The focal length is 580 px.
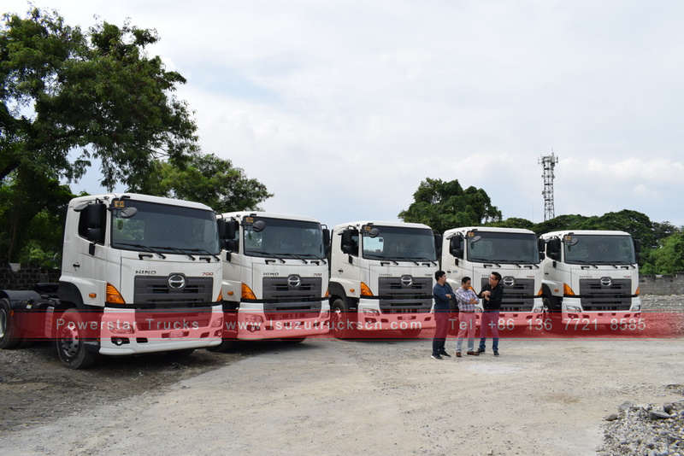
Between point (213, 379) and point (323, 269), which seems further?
point (323, 269)

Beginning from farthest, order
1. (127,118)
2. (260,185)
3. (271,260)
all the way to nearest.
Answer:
(260,185) → (127,118) → (271,260)

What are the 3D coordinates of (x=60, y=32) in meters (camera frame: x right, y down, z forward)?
(-9.13, -6.33, 18.86)

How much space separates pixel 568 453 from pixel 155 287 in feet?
21.0

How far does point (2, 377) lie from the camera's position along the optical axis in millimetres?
9422

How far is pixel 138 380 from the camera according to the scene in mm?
9227

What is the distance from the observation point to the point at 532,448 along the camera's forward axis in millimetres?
5699

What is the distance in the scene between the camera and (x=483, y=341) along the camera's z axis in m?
11.9

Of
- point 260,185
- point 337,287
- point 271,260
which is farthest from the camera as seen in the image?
point 260,185

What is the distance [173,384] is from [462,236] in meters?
8.42

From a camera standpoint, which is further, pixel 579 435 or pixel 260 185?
pixel 260 185

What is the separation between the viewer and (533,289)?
570 inches

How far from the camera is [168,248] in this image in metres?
9.49

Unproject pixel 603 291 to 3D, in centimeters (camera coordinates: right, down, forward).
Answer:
(672, 164, 1498)

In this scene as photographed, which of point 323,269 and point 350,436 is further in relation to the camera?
point 323,269

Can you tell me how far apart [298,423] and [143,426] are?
5.72ft

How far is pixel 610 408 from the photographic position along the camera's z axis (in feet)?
24.0

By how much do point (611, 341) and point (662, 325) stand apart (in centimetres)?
558

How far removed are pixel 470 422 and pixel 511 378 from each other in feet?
9.27

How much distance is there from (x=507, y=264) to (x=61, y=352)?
1010cm

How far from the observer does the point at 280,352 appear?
1212 cm

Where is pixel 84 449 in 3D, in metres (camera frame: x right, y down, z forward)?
(-2.54, 2.19, 5.75)

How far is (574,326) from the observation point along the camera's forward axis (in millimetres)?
16547
